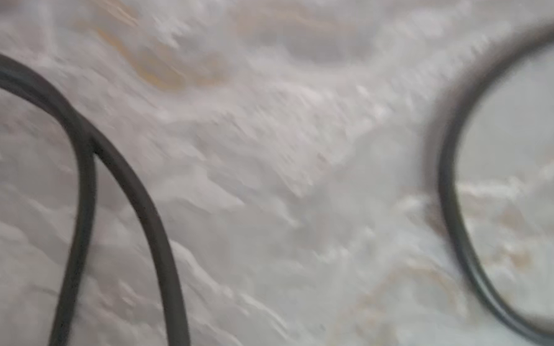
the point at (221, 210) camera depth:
12.9 centimetres.
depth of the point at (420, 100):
14.7 centimetres.
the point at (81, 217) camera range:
11.8 centimetres.
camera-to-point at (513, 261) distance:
14.7 centimetres.
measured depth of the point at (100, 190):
12.1 centimetres.
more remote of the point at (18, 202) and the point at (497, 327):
The point at (497, 327).
